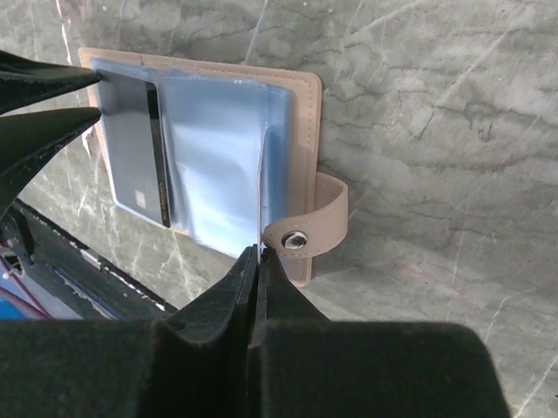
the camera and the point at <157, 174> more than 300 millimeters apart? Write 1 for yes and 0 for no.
0
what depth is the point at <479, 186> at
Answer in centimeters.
12.9 centimeters
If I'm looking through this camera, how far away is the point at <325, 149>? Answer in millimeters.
157 millimeters
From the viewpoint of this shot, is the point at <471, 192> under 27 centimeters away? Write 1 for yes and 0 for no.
1
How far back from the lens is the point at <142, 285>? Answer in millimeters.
315 millimeters
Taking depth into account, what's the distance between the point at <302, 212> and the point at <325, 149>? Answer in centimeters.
3.0 centimeters
